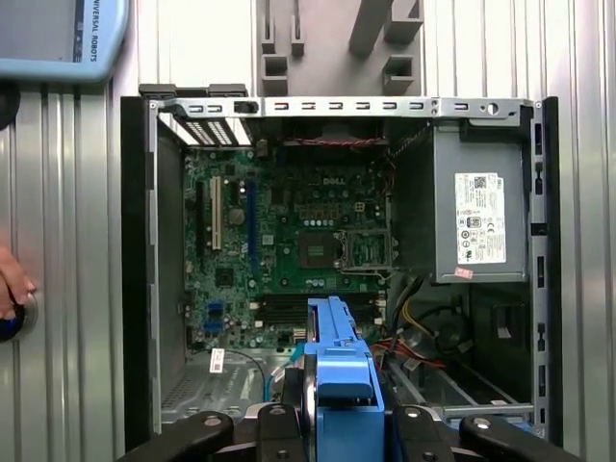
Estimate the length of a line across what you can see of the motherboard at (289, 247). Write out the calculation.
Physical size ~ 24.8 cm
Edge pixels: (184, 249), (393, 247)
Apparent size = sqrt((393 - 184)**2 + (249 - 247)**2) = 209 px
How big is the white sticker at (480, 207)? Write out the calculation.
Physical size ~ 7.7 cm
Edge pixels: (479, 174), (482, 263)
Apparent size = sqrt((482 - 479)**2 + (263 - 174)**2) = 89 px
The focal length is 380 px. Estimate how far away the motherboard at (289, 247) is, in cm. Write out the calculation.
Depth = focal length * physical size / apparent size = 380 * 24.8 / 209 = 45.1 cm
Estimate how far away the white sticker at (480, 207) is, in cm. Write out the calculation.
Depth = focal length * physical size / apparent size = 380 * 7.7 / 89 = 32.9 cm
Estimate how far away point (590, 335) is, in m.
0.49
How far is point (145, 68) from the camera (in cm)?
47.8
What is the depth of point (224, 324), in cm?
45.7
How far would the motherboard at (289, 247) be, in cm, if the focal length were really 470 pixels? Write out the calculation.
Depth = focal length * physical size / apparent size = 470 * 24.8 / 209 = 55.8 cm
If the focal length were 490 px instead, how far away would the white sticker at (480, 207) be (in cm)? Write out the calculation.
Depth = focal length * physical size / apparent size = 490 * 7.7 / 89 = 42.4 cm
